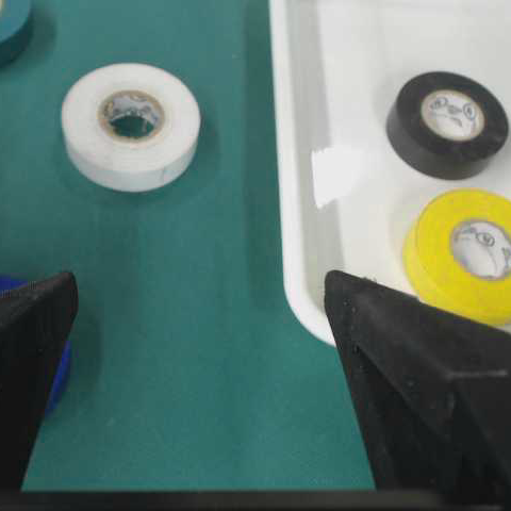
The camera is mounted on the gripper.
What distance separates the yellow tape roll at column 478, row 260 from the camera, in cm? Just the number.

36.6

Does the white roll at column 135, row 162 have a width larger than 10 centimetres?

no

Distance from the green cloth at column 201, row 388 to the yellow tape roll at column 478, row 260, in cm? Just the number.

16.3

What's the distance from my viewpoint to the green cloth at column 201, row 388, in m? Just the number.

0.328

